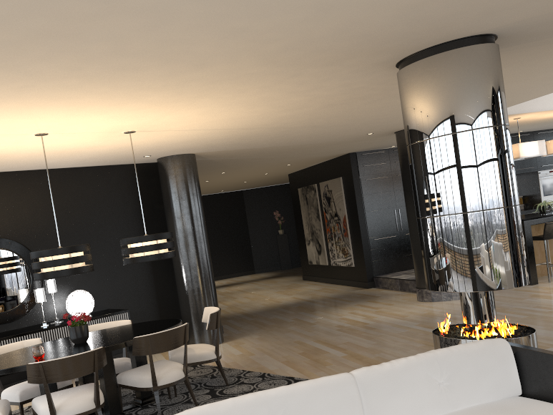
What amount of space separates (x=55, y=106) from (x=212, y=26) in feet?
6.24

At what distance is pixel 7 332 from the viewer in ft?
24.9

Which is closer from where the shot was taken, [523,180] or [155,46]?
[155,46]

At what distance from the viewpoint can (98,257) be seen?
8.62 meters

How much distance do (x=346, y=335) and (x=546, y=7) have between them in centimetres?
510

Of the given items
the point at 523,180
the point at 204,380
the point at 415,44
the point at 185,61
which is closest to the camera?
the point at 185,61

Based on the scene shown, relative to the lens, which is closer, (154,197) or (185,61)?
(185,61)

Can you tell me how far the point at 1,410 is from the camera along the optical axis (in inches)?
200

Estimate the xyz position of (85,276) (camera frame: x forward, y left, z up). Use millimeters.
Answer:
(8467, 2573, -932)

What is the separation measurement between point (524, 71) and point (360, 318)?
172 inches

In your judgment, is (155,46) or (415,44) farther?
(415,44)

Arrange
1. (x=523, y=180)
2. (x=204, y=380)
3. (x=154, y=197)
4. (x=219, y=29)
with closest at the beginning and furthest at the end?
(x=219, y=29), (x=204, y=380), (x=154, y=197), (x=523, y=180)

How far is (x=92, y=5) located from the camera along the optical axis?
9.73ft

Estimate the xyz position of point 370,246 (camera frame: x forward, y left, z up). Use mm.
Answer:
(12610, -1875, -784)

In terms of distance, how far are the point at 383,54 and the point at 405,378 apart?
100 inches

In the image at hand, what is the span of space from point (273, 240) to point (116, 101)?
15.5 m

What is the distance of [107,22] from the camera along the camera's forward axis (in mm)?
3216

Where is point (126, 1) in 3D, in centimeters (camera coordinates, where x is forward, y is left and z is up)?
(298, 69, 95)

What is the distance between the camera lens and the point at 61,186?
27.6 feet

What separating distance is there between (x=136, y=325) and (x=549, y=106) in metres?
7.56

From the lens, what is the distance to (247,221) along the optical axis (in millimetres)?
20396

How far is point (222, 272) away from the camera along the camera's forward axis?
20.0 meters

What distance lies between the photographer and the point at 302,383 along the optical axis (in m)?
3.16
